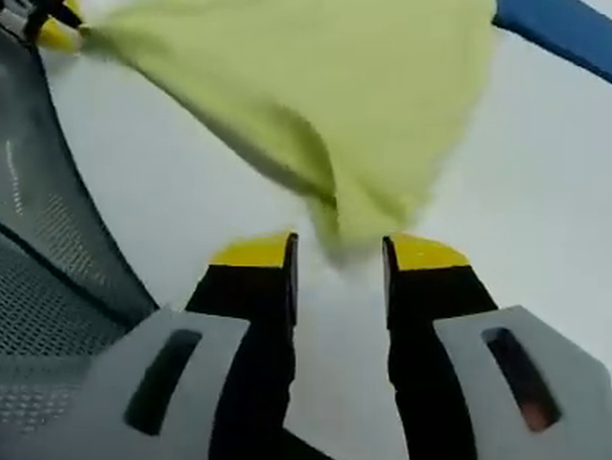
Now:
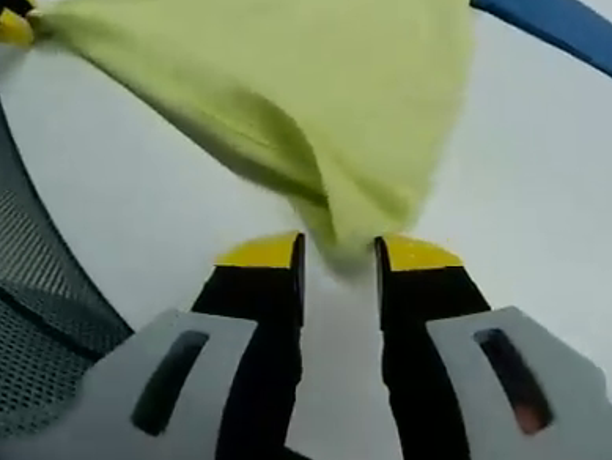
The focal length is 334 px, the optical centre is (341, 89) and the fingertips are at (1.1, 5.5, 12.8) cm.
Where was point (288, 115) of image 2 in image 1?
[311, 126]
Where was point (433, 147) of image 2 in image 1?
[437, 159]
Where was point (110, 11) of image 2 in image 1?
[157, 25]
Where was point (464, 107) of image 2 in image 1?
[474, 123]
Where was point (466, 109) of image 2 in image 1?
[475, 124]
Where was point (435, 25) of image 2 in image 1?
[455, 44]
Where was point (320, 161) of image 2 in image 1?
[334, 168]
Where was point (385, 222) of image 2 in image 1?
[386, 225]
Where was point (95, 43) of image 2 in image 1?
[142, 54]
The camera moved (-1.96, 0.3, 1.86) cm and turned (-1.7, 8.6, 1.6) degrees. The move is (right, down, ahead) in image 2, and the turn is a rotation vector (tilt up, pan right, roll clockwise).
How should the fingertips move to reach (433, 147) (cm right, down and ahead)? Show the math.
Same point in image 1: (437, 159)
Lens distortion: small
Without the rotation = (437, 159) rotated by (1.7, -8.6, -1.6) degrees = (386, 145)
Shift in x = 386 - 433 = -47 px
Pixels from centre = 386 - 341 = 45 px
Depth = (focal length * move right - pixels from centre * move ahead) / shift = (334 * (-1.96) - 45 * 1.86) / (-47) = (-654.64 - 83.7) / (-47) = -738.34 / (-47) = 15.7 cm
Right of the camera: about 4.5 cm
Down from the camera: about 2.8 cm
Offset = (right, down, depth) - fingertips = (4.5, 2.8, 15.7) - (1.1, 5.5, 12.8) = (3.4, -2.7, 2.9) cm
Is that point where the fingertips would close? no
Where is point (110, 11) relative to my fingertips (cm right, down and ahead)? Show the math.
Same point in image 1: (157, 25)
Lens distortion: too large to triangulate
Depth by eye: about 23.1 cm
Right of the camera: about -19.7 cm
Down from the camera: about -6.7 cm
Offset = (right, down, depth) - fingertips = (-19.7, -6.7, 23.1) - (1.1, 5.5, 12.8) = (-20.8, -12.2, 10.3) cm
Is that point where the fingertips would close? no
